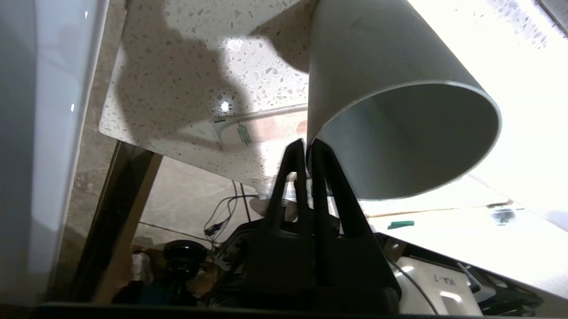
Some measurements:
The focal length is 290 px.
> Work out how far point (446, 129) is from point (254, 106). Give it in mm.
146 millimeters
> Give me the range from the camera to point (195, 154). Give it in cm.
27.4 centimeters
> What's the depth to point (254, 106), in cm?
24.0 centimeters
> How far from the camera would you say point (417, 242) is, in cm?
40.8 centimeters
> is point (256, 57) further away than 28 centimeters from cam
no
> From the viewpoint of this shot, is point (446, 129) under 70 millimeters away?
no
